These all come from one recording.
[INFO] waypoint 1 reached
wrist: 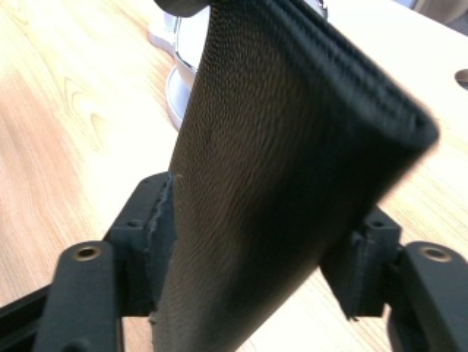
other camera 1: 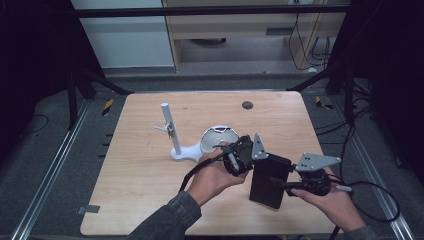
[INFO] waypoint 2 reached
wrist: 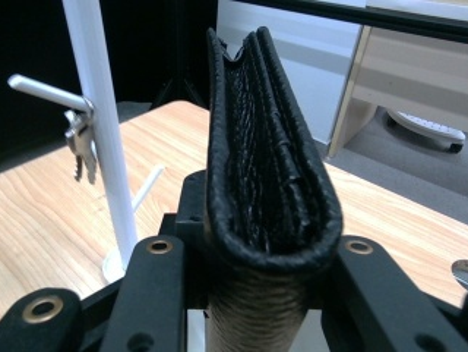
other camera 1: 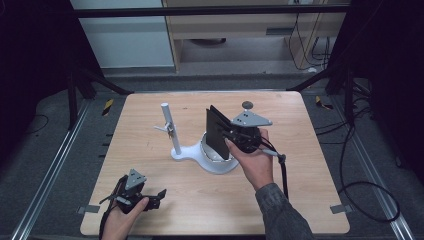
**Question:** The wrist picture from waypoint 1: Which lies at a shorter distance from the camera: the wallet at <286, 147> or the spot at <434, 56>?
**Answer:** the wallet at <286, 147>

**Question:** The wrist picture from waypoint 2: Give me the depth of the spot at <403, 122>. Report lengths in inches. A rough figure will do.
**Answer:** 68 inches

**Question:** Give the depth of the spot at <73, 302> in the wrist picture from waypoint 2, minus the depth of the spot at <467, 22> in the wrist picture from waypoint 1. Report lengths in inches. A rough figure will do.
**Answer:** -62 inches

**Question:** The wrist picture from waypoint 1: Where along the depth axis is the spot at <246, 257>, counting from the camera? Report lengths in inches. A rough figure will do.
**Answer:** 3 inches

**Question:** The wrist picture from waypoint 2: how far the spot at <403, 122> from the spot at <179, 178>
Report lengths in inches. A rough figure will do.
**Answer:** 65 inches

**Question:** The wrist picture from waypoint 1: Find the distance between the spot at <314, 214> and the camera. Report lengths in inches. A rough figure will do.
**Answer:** 3 inches

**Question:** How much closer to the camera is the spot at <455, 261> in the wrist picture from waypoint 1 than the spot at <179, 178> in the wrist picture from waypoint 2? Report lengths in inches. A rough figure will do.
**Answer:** 15 inches

